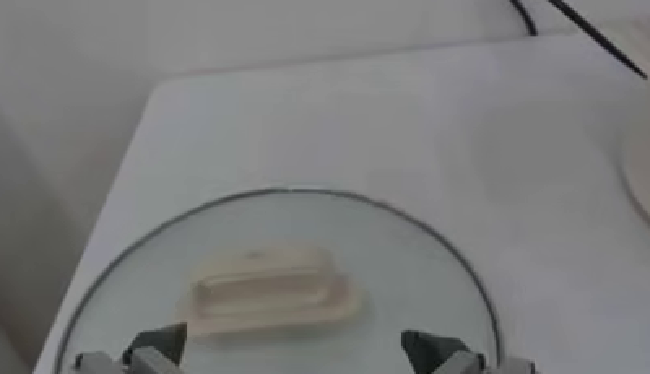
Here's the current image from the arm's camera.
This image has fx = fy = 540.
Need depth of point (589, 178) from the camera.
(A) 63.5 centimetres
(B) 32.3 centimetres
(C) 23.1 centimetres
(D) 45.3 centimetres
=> D
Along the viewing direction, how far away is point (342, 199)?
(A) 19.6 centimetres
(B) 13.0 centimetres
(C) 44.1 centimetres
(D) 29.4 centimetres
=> C
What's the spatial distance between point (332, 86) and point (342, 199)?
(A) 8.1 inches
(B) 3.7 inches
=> A
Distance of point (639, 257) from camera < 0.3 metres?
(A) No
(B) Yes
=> A
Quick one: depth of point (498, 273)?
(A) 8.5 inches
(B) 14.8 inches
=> B
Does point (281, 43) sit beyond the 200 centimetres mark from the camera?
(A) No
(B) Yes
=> A
